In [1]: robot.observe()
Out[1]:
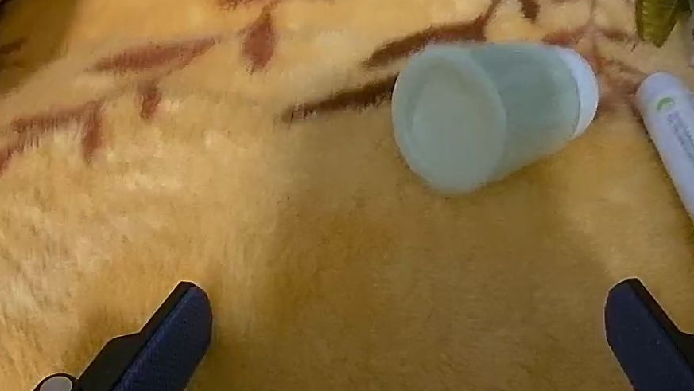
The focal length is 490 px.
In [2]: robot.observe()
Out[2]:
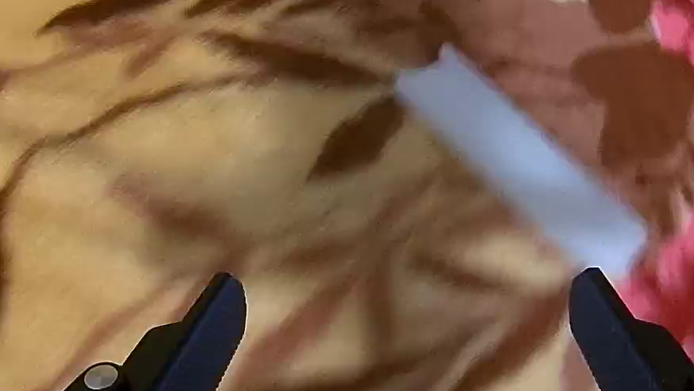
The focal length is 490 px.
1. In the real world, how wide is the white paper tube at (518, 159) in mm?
28 millimeters
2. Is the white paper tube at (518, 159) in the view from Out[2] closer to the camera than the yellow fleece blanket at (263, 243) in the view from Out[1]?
No
